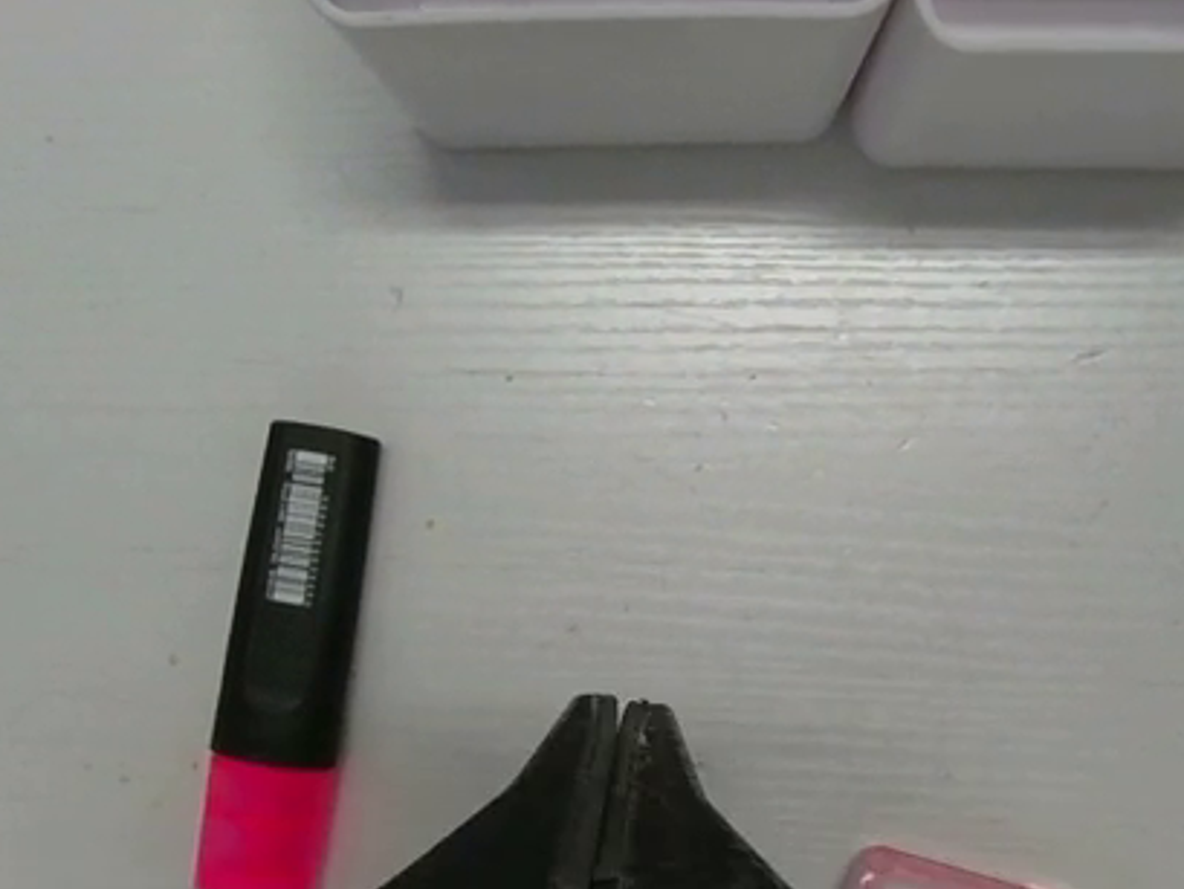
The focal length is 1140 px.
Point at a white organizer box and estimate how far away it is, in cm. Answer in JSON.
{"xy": [522, 15], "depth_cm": 17.5}
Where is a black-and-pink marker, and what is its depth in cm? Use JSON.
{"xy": [270, 797], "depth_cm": 24.1}
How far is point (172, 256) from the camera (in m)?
0.249
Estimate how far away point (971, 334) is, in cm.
24.8
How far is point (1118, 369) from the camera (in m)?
0.248
